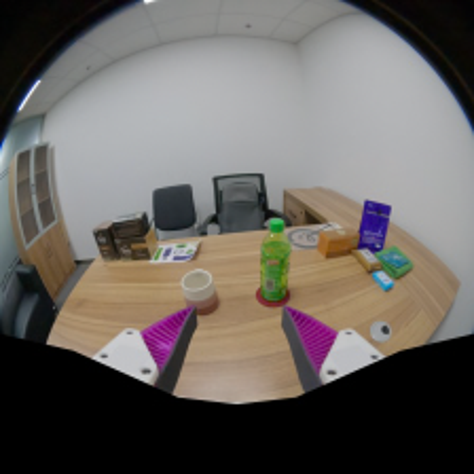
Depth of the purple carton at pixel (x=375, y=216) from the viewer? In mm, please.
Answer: I'd say 535 mm.
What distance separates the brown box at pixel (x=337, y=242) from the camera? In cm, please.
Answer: Maybe 54.9 cm.
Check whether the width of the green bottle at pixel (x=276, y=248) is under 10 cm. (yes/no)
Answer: yes
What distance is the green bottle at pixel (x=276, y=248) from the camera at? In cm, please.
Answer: The camera is 36.1 cm from the green bottle at pixel (x=276, y=248).
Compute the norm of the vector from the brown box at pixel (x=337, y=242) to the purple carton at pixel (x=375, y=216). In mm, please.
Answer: That's roughly 198 mm.
